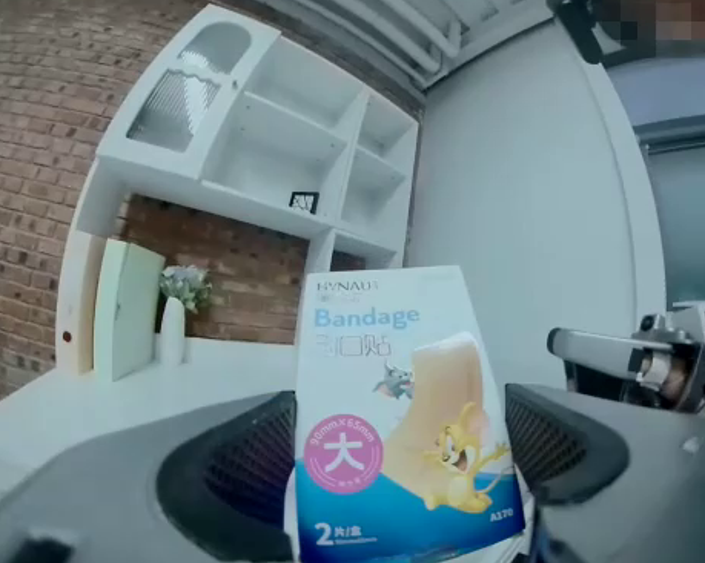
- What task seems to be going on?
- The gripper seems to be picking up or moving a box of bandages.
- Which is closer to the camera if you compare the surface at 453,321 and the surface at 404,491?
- the surface at 404,491
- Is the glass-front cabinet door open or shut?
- The glass-front cabinet door looks shut.
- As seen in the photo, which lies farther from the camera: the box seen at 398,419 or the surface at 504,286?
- the surface at 504,286
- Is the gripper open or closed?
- Closed around an object
